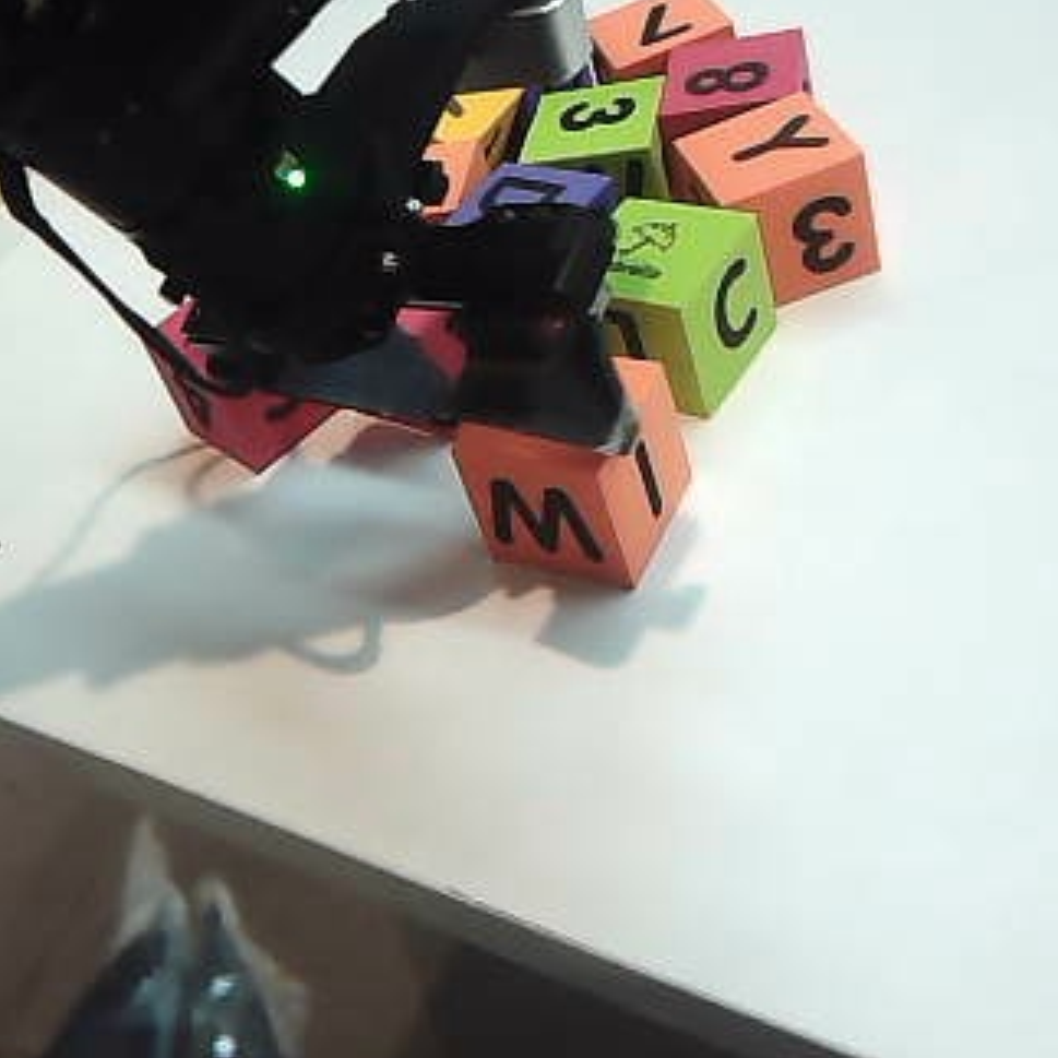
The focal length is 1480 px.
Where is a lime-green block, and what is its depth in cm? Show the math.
Location: (584, 126)
Endpoints: (525, 140), (656, 136)
Size in the image = sqrt((656 - 525)**2 + (140 - 136)**2) = 131 px
Real size ~ 5.2 cm
Distance = focal length * real size / size in the image = 1480 * 5.2 / 131 = 58.7 cm
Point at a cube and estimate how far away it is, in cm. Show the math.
Location: (781, 158)
Endpoints: (752, 114), (817, 289)
Size in the image = sqrt((817 - 752)**2 + (289 - 114)**2) = 187 px
Real size ~ 6.7 cm
Distance = focal length * real size / size in the image = 1480 * 6.7 / 187 = 53.0 cm
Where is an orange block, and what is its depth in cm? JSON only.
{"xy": [637, 34], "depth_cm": 61.6}
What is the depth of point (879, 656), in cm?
40.8
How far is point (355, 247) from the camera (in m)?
0.371
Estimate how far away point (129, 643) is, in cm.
51.4
